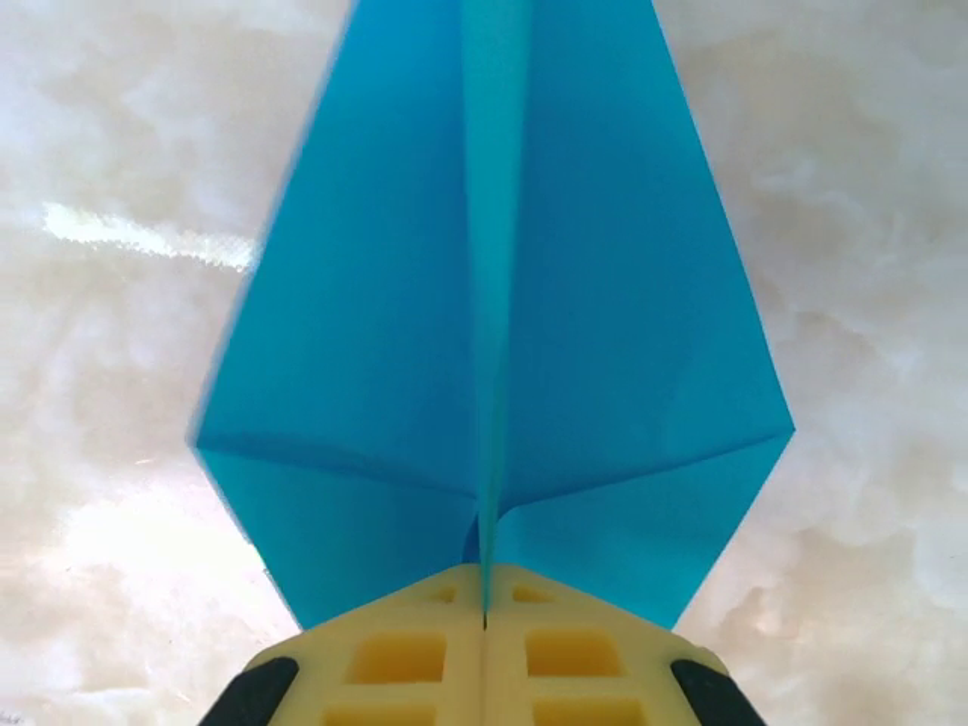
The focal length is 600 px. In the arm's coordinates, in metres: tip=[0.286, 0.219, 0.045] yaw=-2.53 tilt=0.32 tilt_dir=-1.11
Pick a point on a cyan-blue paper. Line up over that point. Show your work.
Cyan-blue paper: pixel (495, 356)
Where the gripper would land: (479, 513)
Offset right in the picture ≈ 0.004 m
Offset up in the picture ≈ 0.033 m
Picture right, in the arm's axes = (cos(yaw), sin(yaw)) = (cos(-2.53), sin(-2.53)) = (-0.819, -0.574)
Picture up, in the arm's axes = (-sin(yaw), cos(yaw)) = (0.574, -0.819)
Move = offset right × picture right + offset up × picture up = 0.004 × (-0.819, -0.574) + 0.033 × (0.574, -0.819) = (0.016, -0.029) m
Target = tip + move = (0.286, 0.219) + (0.016, -0.029) = (0.302, 0.190) m
Length of the move = √(0.016² + (-0.029)²) = 0.033 m
Lined up to begin with (within 0.02 m)? 0.033 ≥ 0.02, so no
